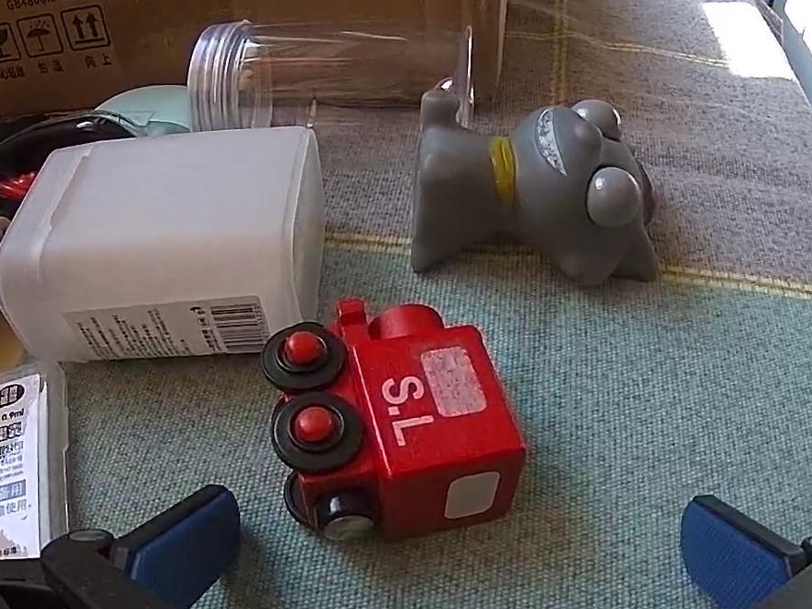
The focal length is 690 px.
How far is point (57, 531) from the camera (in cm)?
13.8
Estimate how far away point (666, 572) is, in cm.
14.4
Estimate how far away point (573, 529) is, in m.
0.152
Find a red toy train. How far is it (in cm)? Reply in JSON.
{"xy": [395, 435], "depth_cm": 13.4}
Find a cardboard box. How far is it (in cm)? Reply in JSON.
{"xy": [93, 2], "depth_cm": 21.4}
